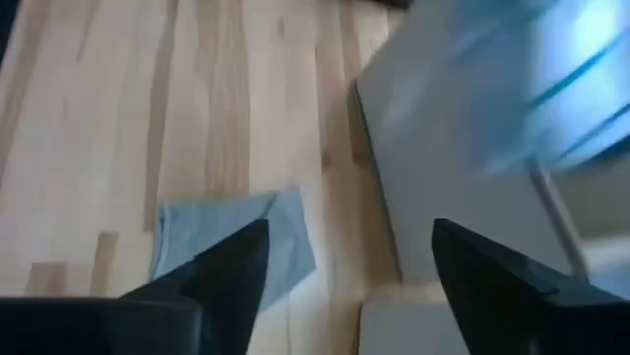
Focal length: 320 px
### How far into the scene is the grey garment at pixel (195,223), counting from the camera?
~0.307 m

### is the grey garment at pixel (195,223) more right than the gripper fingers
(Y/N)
N

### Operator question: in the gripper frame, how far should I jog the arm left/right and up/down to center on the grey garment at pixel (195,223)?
left: 0.130 m, down: 0.092 m

